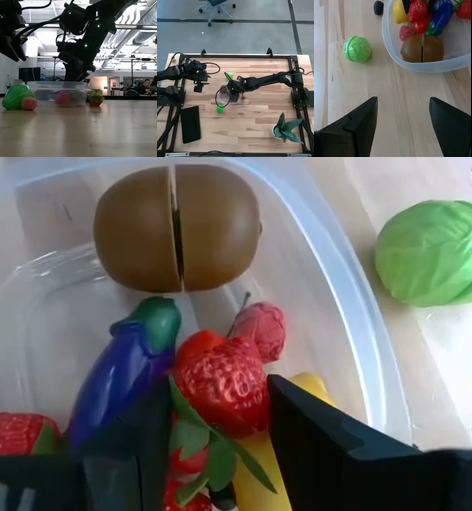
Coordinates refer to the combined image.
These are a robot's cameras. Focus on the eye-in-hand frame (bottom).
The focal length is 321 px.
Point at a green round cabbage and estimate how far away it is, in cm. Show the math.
Position in the image: (437, 252)
Edge pixels: (438, 200), (438, 305)
Apparent span = 305 - 200 = 105 px
Real span ≈ 4.6 cm
Depth = focal length · real span / apparent span = 321 · 4.6 / 105 = 14.1 cm
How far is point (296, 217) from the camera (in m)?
0.171
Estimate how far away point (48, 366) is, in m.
0.144
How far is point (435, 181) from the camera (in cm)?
18.3
